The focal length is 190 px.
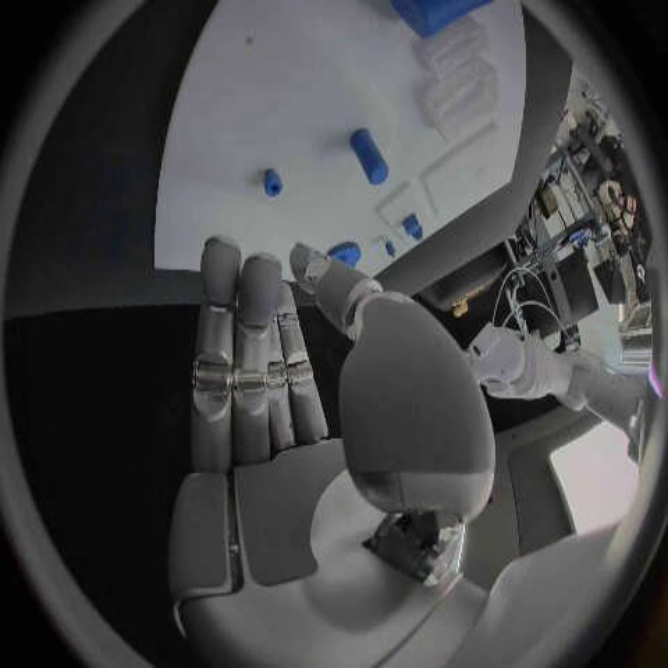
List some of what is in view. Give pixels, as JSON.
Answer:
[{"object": "board", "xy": [279, 82]}]

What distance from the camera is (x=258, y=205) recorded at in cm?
15.3

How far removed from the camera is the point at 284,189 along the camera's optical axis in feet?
0.48

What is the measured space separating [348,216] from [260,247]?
4.34 inches

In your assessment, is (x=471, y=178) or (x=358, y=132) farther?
(x=471, y=178)

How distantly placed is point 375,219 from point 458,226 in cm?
24.7

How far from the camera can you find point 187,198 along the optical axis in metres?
0.12

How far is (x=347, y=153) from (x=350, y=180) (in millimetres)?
29

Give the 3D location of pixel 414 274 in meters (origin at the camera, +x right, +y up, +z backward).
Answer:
(0.260, 0.144, -0.529)

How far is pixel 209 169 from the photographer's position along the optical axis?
0.10 metres

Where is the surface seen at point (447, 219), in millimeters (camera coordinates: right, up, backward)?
(218, 169, -280)

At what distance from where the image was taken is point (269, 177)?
0.12 m

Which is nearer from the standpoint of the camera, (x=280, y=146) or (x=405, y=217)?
(x=280, y=146)

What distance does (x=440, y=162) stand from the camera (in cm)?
16.0

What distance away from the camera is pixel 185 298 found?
229mm

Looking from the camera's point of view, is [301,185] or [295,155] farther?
[301,185]

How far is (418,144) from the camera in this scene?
0.14m

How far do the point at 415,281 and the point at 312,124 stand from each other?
58.5 cm
